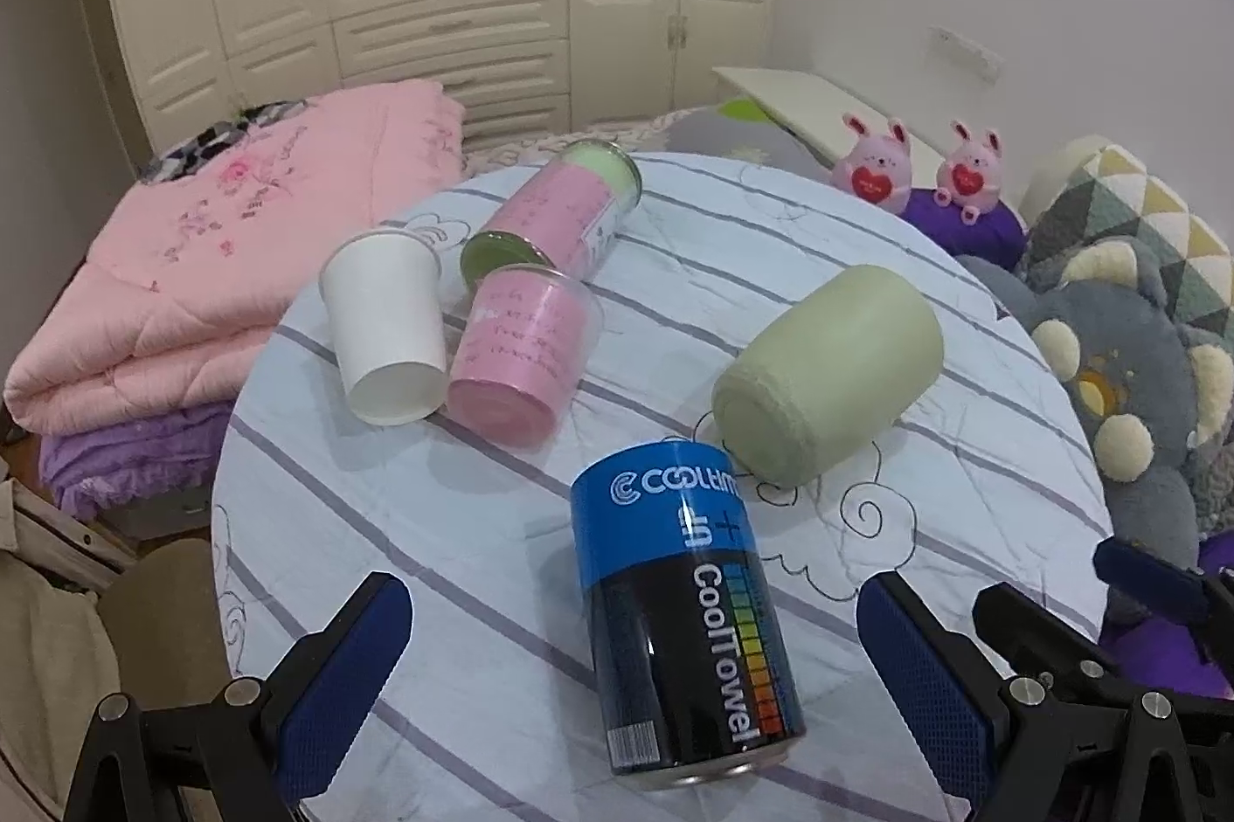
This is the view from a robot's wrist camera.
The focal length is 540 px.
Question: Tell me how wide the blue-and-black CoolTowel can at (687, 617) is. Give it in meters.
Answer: 0.06 m.

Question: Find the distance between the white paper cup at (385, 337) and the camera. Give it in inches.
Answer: 9 in.

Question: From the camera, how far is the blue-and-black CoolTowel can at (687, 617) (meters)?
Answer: 0.15 m.

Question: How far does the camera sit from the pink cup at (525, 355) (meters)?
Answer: 0.23 m.

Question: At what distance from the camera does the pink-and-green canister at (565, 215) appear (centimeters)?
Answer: 28 cm.

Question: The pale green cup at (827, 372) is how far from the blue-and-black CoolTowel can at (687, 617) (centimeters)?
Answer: 12 cm.

